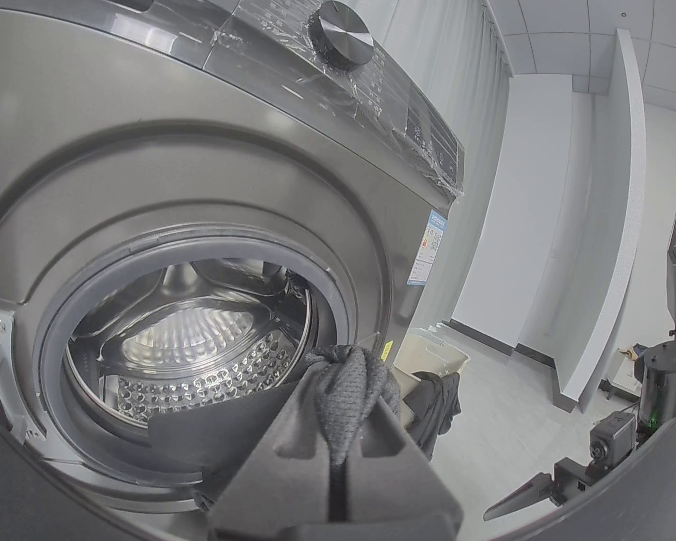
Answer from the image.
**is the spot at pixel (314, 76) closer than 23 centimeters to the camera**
yes

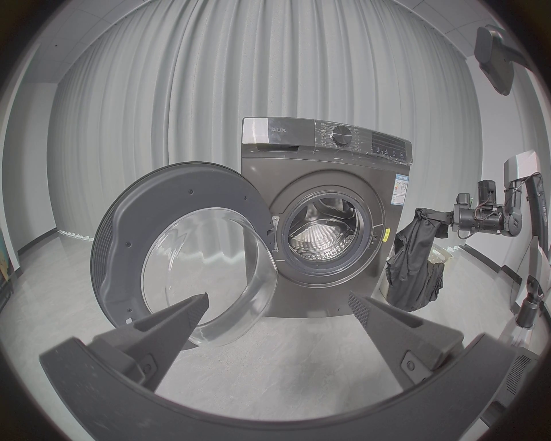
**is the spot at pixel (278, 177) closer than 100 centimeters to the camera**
yes

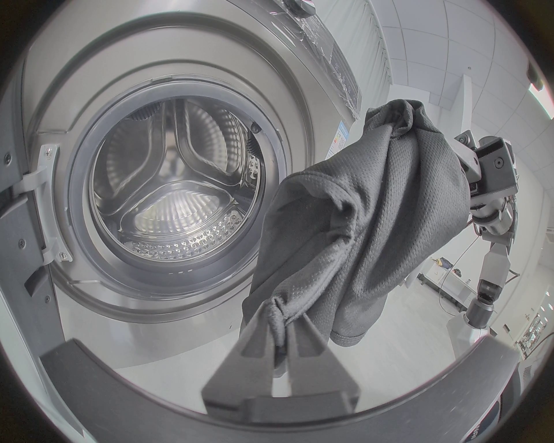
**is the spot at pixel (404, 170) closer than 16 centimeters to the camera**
yes

